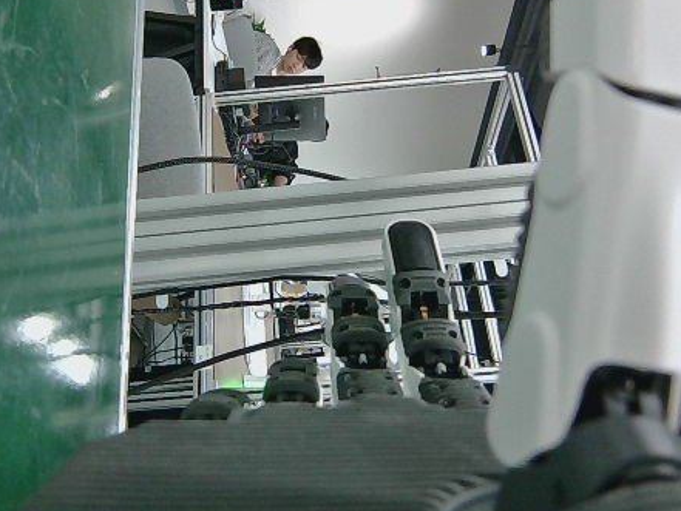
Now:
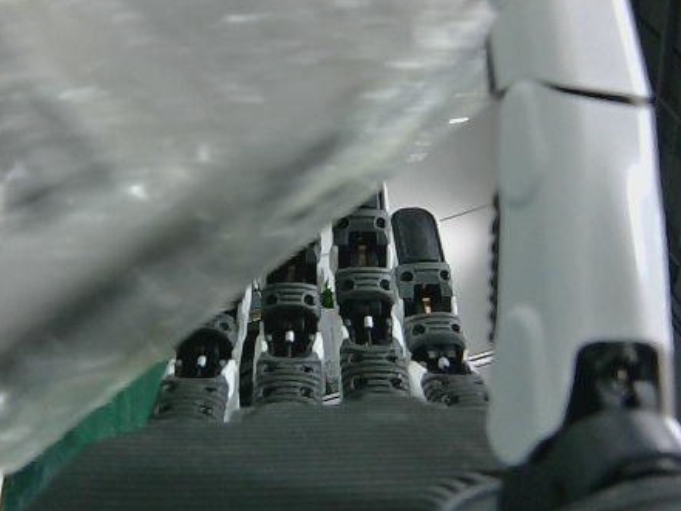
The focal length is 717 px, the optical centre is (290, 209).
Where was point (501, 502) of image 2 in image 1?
on the gripper
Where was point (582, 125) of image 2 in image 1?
moved
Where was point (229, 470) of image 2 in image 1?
on the gripper
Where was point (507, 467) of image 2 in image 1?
on the gripper
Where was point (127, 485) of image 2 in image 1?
on the gripper
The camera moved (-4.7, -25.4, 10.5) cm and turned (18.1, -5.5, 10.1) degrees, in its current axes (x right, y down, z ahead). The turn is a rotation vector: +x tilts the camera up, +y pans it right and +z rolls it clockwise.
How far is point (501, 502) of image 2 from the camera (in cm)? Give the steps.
In image 1: it moves with the camera, so can't triangulate
Depth ≈ 7.3 cm
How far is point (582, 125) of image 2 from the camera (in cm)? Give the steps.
In image 1: it moved, so can't triangulate
Depth ≈ 7.5 cm
